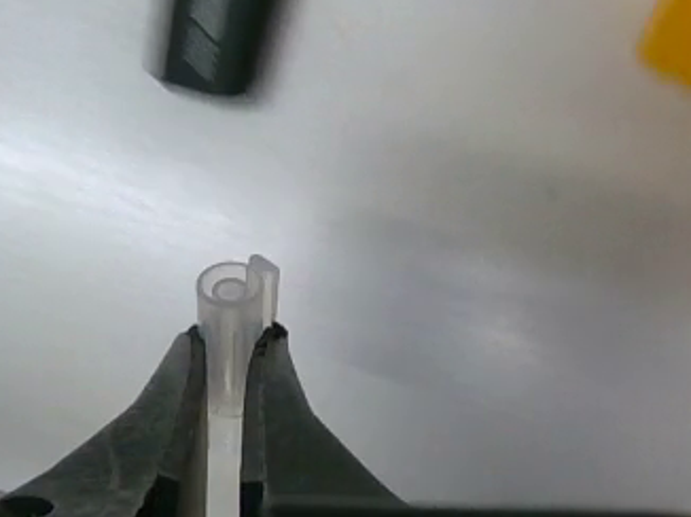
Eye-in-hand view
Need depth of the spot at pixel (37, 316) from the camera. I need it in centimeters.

21.3 cm or so.

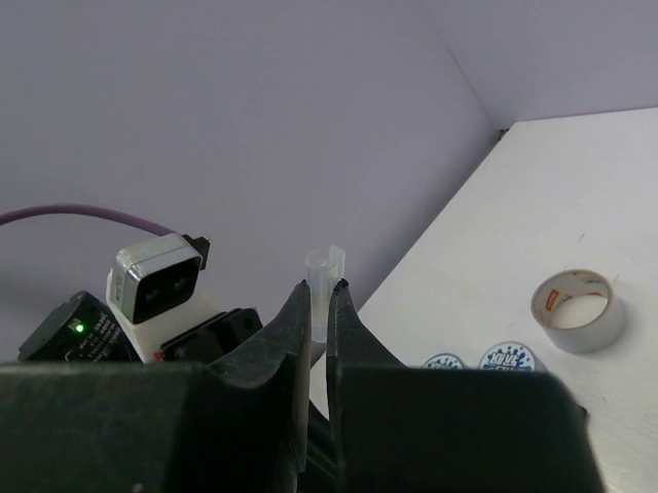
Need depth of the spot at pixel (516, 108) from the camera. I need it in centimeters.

81.7 cm or so.

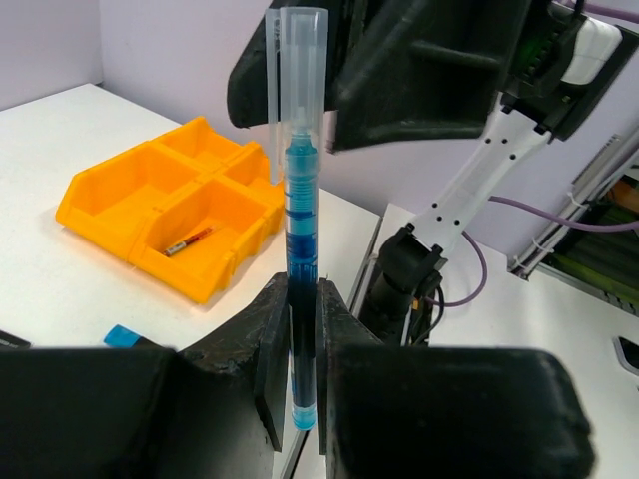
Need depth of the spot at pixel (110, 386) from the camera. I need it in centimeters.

3.2 cm or so.

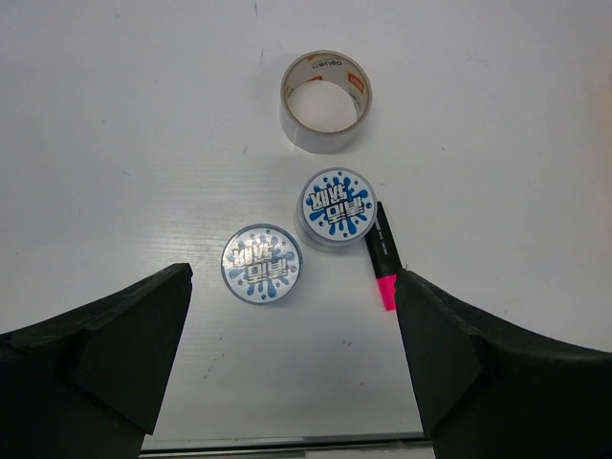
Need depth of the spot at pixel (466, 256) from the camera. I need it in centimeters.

37.9 cm or so.

